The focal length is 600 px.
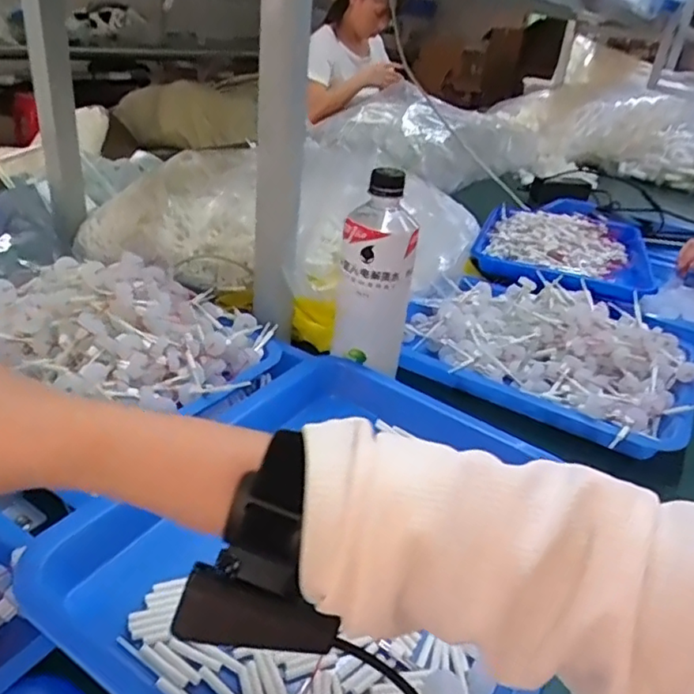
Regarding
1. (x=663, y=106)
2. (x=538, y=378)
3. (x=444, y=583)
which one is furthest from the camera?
(x=663, y=106)

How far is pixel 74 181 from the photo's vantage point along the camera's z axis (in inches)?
28.66

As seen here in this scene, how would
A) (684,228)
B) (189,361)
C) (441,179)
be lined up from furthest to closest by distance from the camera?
1. (441,179)
2. (684,228)
3. (189,361)

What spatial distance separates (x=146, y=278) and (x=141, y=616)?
0.982 ft

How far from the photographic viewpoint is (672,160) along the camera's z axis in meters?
1.705

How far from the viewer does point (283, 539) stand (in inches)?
9.38

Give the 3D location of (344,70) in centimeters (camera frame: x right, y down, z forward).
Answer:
(-0.9, -90.3, 194.9)

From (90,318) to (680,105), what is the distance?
6.408ft

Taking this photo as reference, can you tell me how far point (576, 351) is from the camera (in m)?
0.616

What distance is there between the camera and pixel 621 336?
62.1 cm

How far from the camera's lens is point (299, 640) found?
258 mm

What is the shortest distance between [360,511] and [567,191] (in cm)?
135.5

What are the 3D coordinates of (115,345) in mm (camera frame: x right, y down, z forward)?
(-185, -1, 477)

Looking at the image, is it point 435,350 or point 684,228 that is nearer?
point 435,350

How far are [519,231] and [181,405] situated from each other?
0.636 metres

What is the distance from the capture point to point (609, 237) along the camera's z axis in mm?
1012

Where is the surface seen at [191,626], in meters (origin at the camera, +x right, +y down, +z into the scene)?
(-0.067, 0.120, 0.257)

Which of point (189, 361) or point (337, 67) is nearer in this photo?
point (189, 361)

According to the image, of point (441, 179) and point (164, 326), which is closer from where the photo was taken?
point (164, 326)

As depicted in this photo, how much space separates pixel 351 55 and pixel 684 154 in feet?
3.479

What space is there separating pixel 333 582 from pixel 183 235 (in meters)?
0.495

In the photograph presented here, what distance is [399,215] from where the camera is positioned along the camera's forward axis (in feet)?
1.678

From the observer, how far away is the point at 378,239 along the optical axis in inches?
19.51
